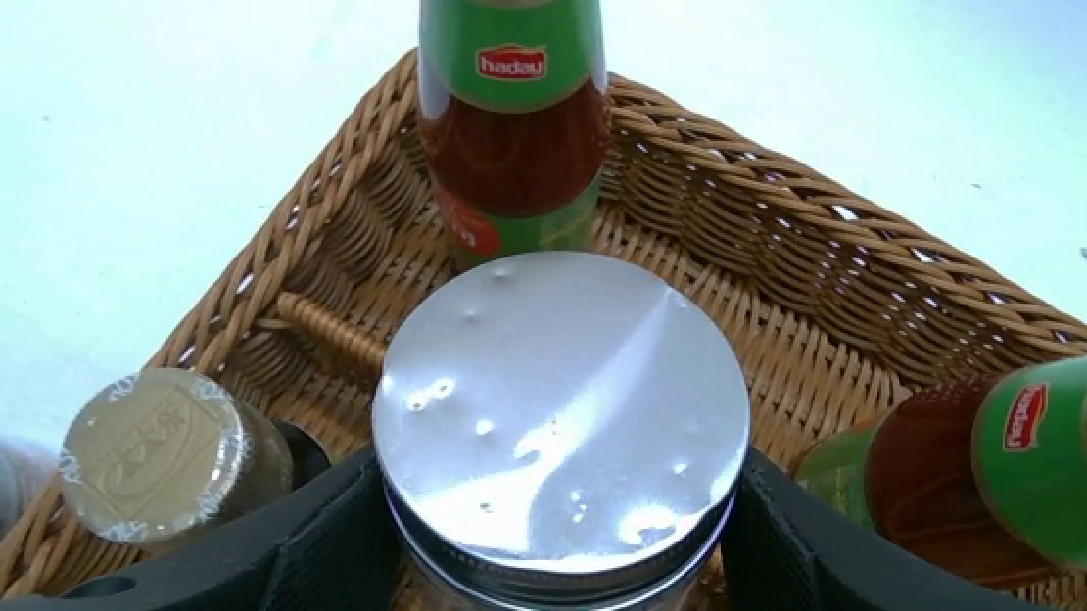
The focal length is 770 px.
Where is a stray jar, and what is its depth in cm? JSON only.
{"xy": [563, 416], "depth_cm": 11.1}
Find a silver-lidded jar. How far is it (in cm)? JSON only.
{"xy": [167, 459], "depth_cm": 11.7}
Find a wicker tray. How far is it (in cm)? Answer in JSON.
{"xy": [845, 308], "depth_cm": 28.6}
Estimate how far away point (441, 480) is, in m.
0.10
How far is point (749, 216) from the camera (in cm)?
27.6
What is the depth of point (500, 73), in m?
0.16
